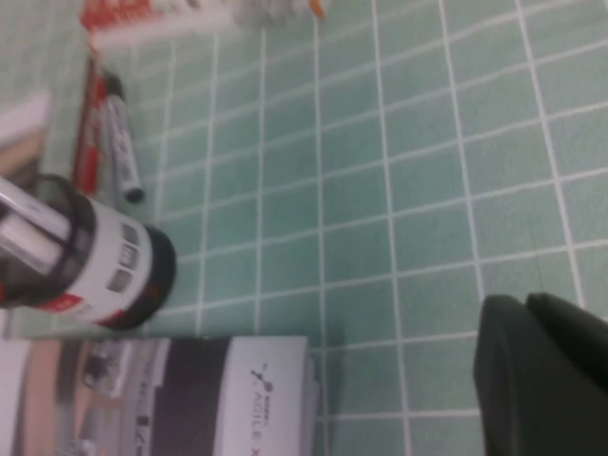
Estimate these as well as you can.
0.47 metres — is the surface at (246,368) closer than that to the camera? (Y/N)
Y
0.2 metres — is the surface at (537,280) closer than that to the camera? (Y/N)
N
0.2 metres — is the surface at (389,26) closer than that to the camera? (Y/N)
N
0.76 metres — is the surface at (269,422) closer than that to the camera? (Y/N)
Y
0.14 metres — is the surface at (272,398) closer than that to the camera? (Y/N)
N
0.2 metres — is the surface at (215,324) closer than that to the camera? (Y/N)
N
